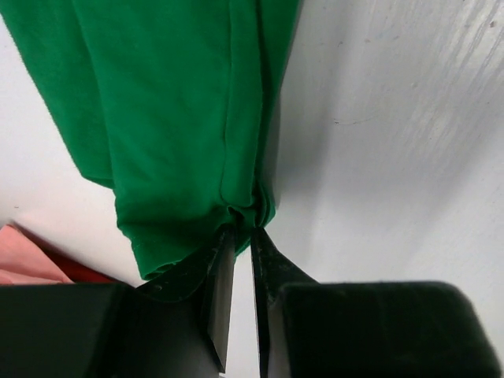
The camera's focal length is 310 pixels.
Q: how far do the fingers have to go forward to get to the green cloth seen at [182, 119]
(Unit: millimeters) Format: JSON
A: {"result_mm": 17}
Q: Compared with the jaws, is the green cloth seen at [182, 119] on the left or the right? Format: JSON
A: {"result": "left"}
